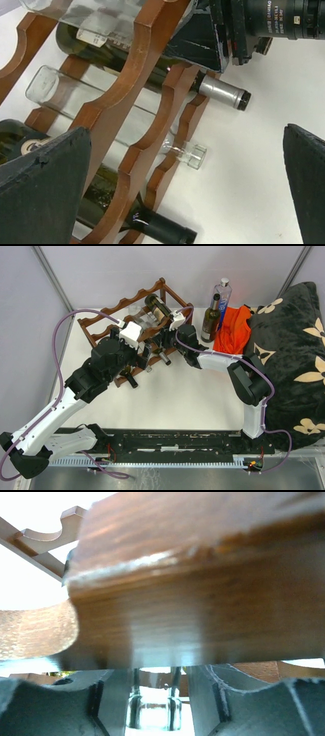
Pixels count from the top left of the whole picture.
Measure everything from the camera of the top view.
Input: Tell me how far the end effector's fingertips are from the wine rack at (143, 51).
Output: The fingertips are 5 inches from the wine rack at (143, 51).
